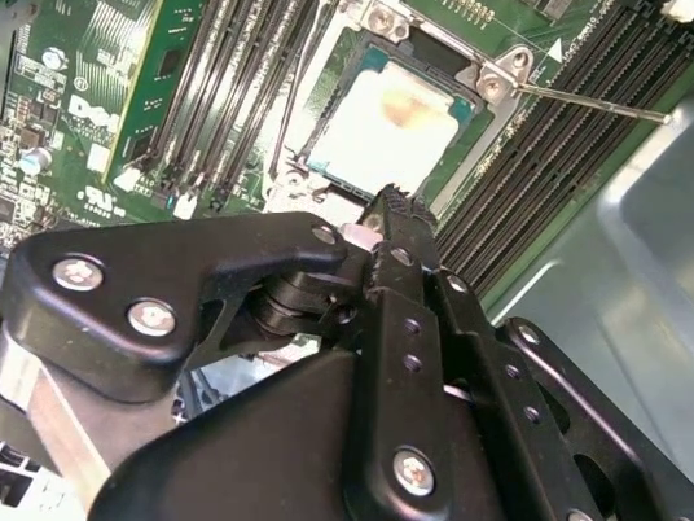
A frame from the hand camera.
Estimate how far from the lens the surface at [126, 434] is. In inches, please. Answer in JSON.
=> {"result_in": 2.5}
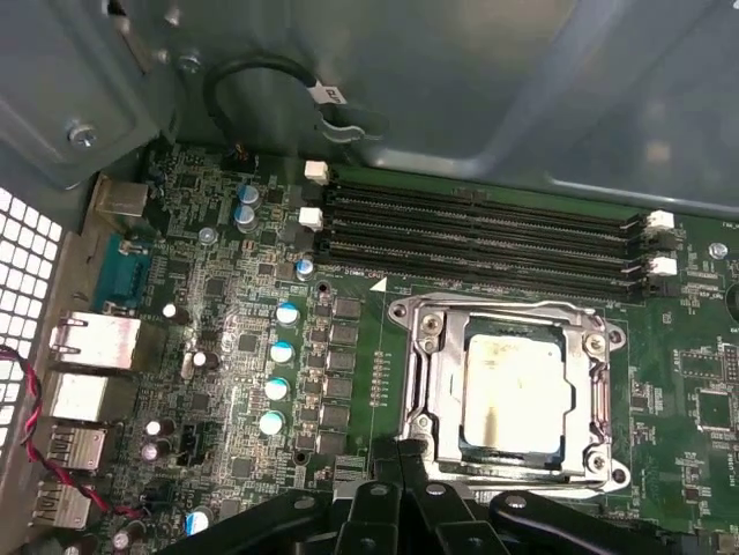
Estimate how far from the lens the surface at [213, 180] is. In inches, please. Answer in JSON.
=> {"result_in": 7.7}
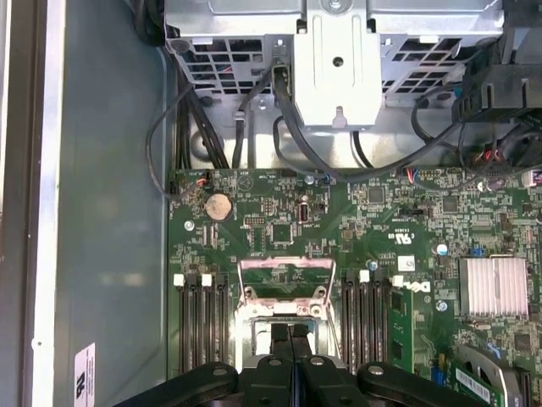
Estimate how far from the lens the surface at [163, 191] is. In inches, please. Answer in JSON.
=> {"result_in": 9.3}
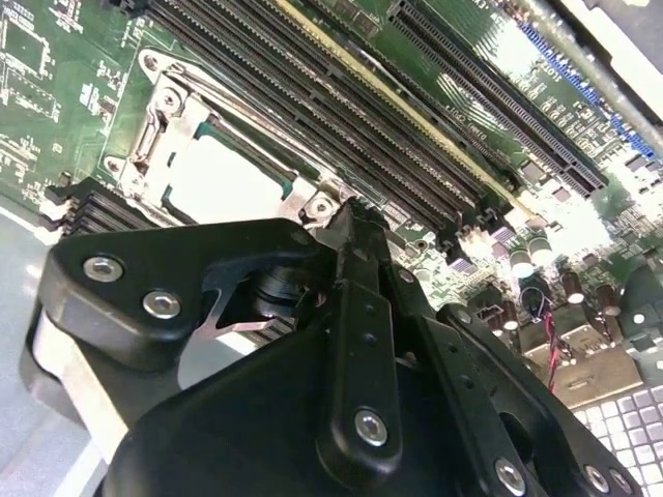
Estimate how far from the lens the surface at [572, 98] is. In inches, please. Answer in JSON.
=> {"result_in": 5.0}
